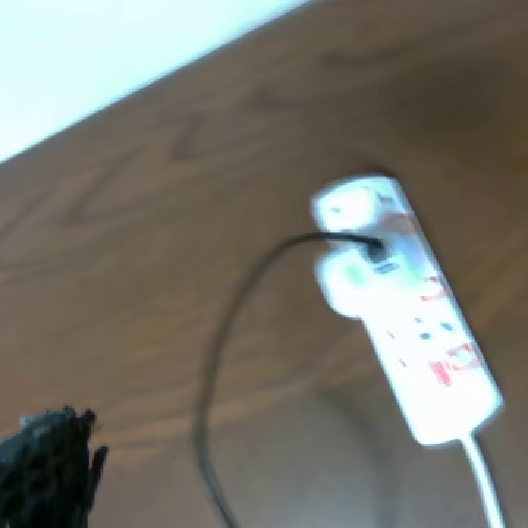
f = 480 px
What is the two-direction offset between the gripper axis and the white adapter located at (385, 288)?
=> right: 52 mm; down: 82 mm
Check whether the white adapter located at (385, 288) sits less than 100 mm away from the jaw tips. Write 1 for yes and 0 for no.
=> 0
